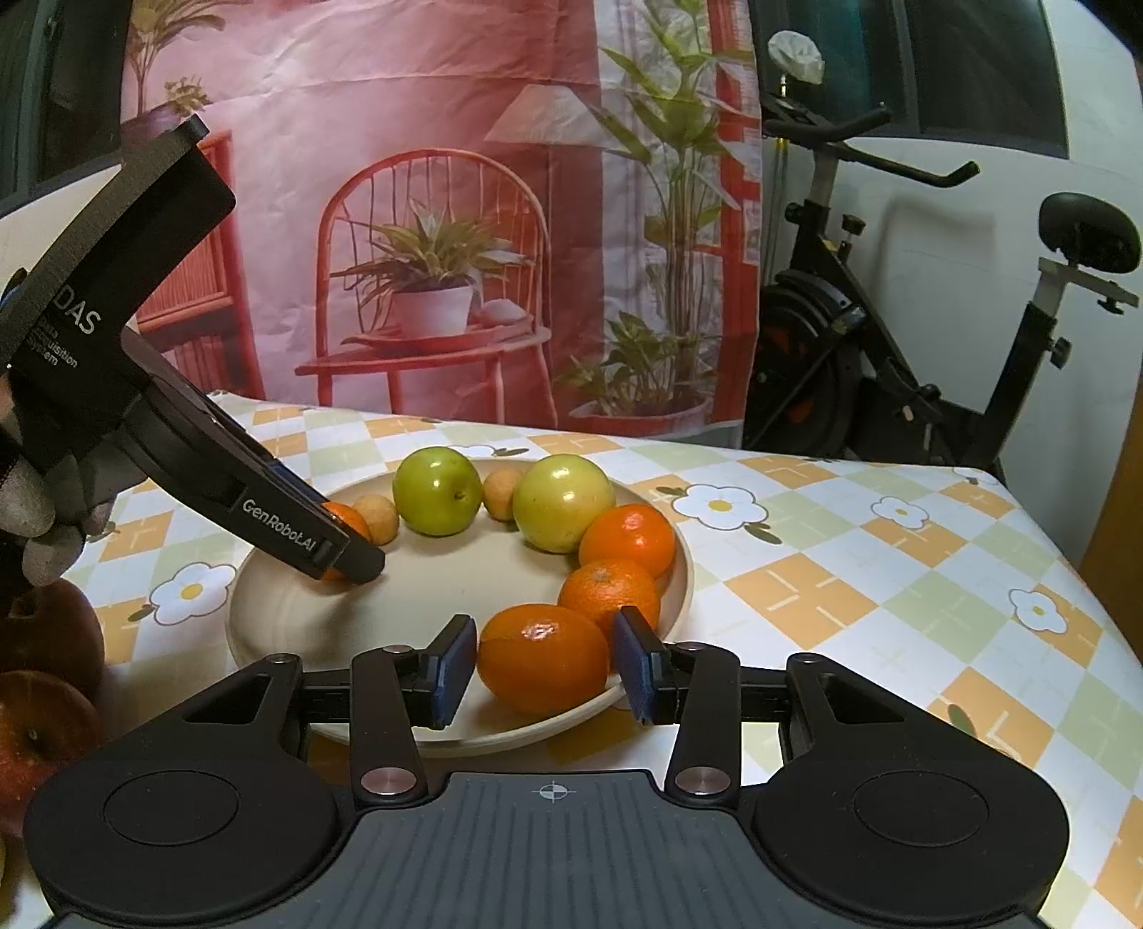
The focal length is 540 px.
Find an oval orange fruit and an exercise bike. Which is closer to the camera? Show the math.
Oval orange fruit: pixel (636, 534), depth ~ 21.2 cm
Exercise bike: pixel (811, 401), depth ~ 111.0 cm
Depths: 21.2 < 111.0
Answer: oval orange fruit
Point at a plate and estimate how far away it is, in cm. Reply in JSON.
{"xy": [478, 572], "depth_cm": 24.4}
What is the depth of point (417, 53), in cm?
63.4
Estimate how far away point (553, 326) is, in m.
0.96
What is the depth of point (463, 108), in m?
0.71
